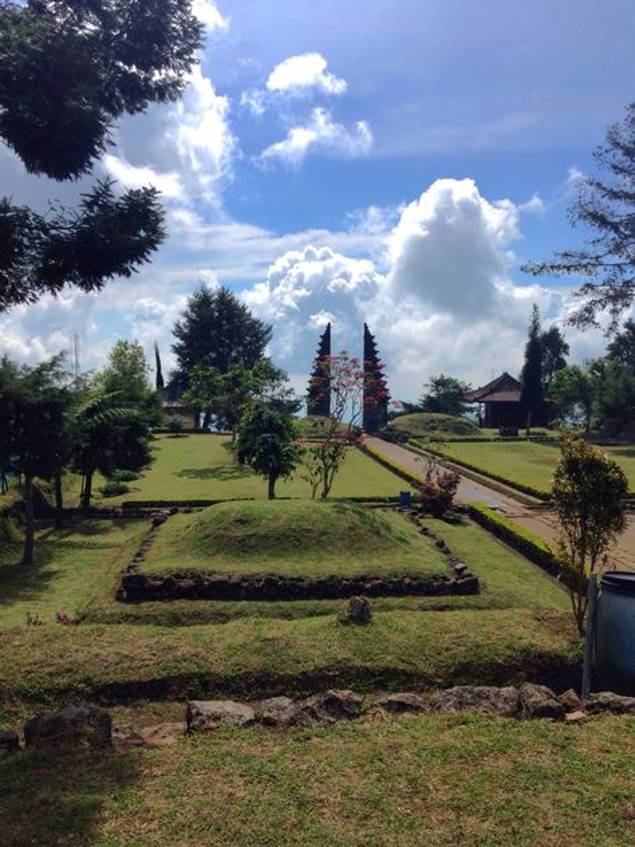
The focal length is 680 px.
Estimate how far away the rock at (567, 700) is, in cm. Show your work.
Edge pixels: (567, 690), (577, 710)
True size ~ 25.3 cm
Apparent size = sqrt((577 - 567)**2 + (710 - 690)**2) = 22 px
Distance = focal length * true size / apparent size = 680 * 25.3 / 22 = 782.0 cm
